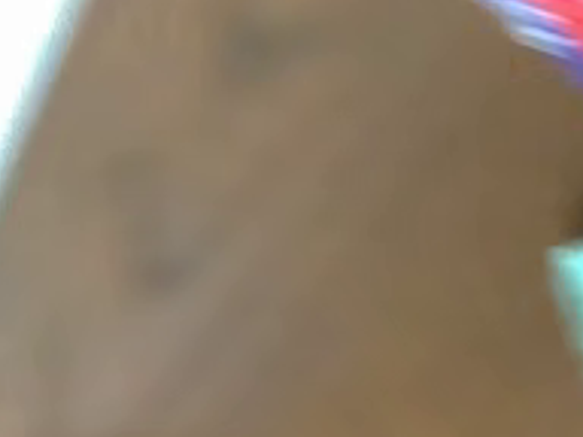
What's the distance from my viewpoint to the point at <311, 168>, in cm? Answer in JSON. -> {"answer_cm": 26.7}
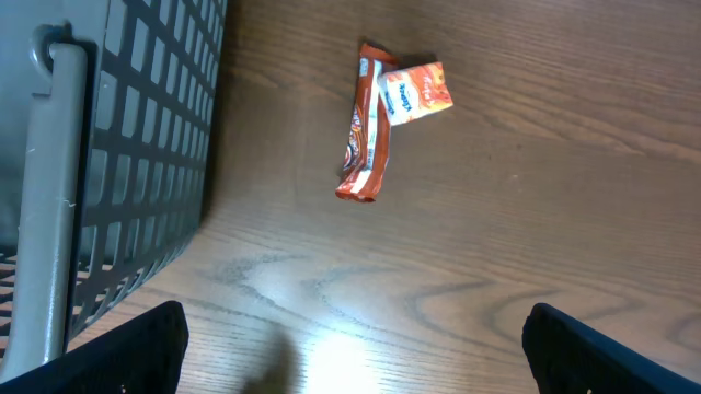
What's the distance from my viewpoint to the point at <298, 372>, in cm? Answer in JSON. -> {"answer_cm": 40.5}
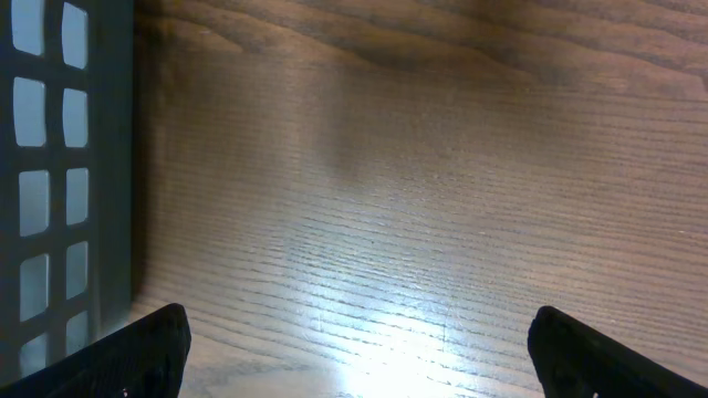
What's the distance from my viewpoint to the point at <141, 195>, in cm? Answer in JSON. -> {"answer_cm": 22.4}
